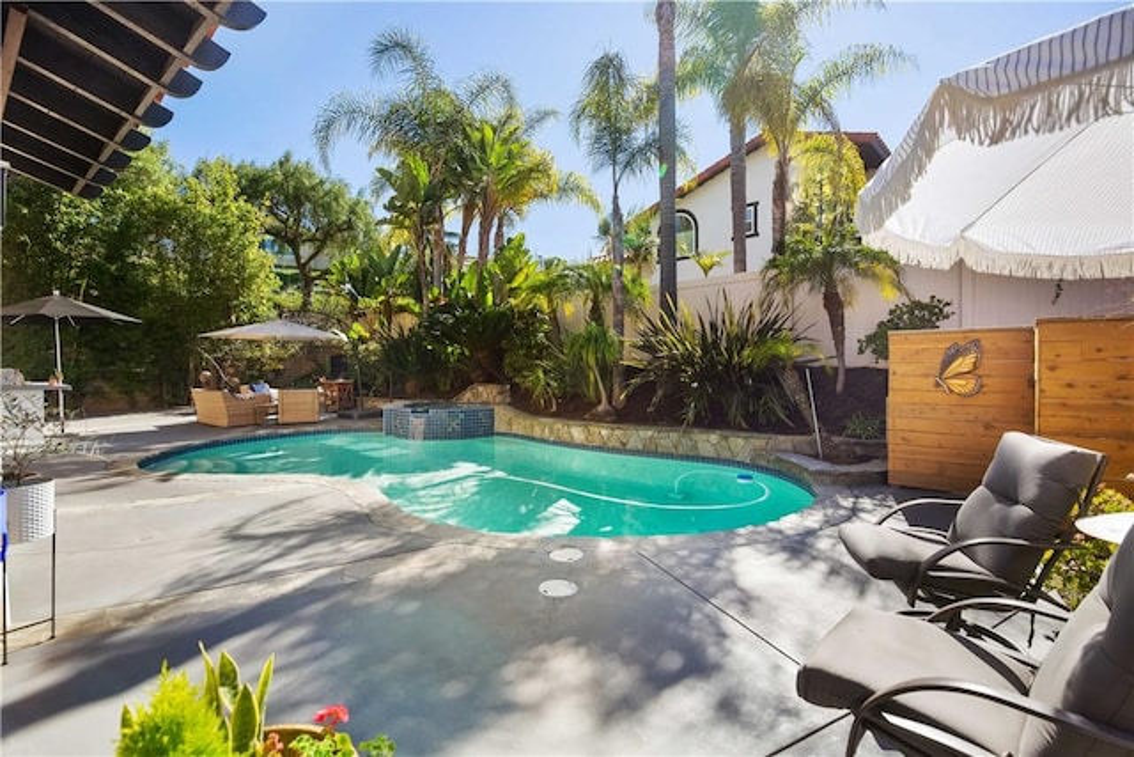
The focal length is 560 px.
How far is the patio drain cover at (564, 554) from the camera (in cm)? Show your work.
Edges: (548, 555), (584, 555)
True span ≈ 27.0 cm
Span in pixels = 584 - 548 = 36 px
Depth = focal length * true span / span in pixels = 560 * 27.0 / 36 = 420.0 cm
